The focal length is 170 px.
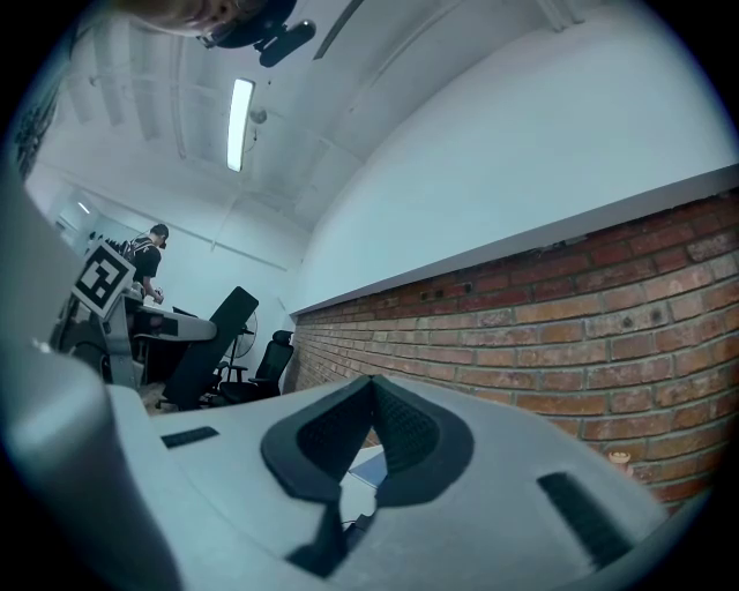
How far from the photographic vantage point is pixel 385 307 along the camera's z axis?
0.91 m

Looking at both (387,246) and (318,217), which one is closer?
(387,246)

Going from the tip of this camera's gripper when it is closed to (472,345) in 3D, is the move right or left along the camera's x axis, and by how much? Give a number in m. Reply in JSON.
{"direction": "right", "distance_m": 0.321}

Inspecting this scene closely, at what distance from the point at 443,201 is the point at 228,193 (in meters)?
3.41

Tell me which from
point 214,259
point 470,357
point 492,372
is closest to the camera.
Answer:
point 492,372

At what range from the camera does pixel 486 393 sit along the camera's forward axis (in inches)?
15.64

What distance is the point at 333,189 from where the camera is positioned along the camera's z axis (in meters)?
2.19

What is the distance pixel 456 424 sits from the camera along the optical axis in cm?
5.8

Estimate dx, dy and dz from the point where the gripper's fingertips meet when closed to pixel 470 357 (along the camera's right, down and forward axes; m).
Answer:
(0.312, 0.151, 0.371)

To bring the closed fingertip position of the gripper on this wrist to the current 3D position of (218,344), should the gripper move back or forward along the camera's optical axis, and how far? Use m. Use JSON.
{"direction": "forward", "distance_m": 0.082}

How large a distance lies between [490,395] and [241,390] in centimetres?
201.1

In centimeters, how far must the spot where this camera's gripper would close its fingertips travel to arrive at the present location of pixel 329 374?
122.4

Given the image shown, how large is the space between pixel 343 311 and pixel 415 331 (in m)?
0.72

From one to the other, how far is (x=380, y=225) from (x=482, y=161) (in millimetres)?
588

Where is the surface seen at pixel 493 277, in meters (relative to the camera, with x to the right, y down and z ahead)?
(0.391, -0.045, 0.492)

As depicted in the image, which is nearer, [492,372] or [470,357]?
[492,372]

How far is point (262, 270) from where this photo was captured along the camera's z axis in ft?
8.04

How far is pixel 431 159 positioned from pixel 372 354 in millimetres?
1041

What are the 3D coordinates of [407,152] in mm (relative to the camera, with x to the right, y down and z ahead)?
(234, -929, 972)

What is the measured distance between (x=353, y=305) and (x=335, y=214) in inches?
52.88

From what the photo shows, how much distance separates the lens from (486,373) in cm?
42.0

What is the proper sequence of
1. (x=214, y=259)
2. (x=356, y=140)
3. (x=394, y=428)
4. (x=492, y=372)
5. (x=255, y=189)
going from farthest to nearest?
(x=255, y=189) > (x=214, y=259) > (x=356, y=140) > (x=492, y=372) > (x=394, y=428)

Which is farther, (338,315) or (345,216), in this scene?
(345,216)

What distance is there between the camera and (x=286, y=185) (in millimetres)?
2191

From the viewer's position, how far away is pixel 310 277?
6.366 feet

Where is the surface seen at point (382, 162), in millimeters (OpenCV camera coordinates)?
(92, -1106, 1284)

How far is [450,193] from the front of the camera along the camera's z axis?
1.857ft
